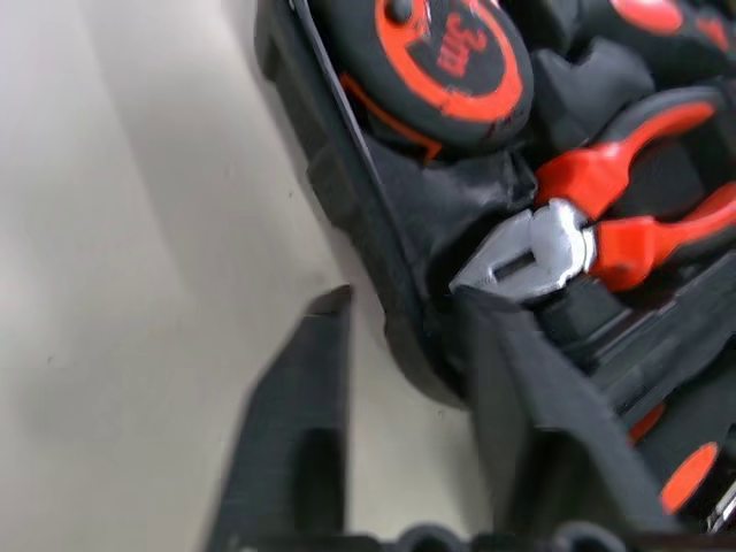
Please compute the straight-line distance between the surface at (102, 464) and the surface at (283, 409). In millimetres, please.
59 mm
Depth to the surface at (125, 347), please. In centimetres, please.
10.1 cm
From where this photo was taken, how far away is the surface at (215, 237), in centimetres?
11.3 cm
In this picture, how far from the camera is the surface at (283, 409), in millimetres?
63 mm
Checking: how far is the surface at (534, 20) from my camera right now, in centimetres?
14.1 cm
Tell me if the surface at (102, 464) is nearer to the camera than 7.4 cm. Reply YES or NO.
NO
